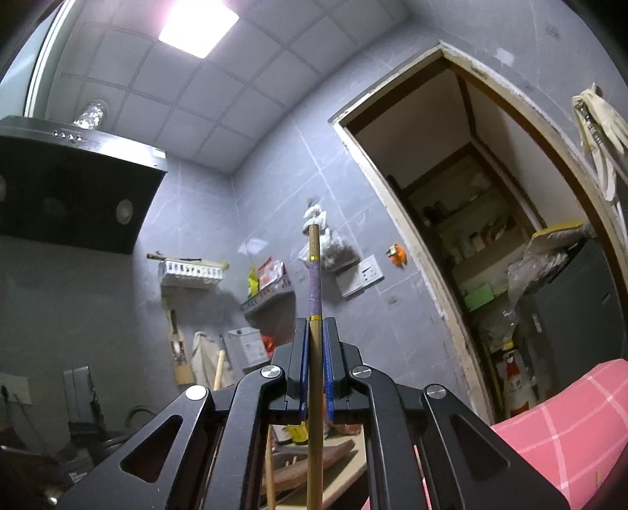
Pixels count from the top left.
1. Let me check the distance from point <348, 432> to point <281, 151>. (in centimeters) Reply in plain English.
The direct distance between point <348, 432> and point <281, 151> works out to 133.1 centimeters.
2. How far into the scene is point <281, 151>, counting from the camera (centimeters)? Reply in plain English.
Measured from the camera, point <281, 151> is 123.0 centimeters away.
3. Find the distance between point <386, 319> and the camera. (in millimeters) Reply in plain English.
Relative to the camera, point <386, 319> sits at a depth of 772 millimeters.
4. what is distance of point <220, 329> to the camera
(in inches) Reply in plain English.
From the lens, point <220, 329> is about 36.9 inches away.
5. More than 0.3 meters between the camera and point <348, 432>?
yes
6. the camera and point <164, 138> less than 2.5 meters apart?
yes
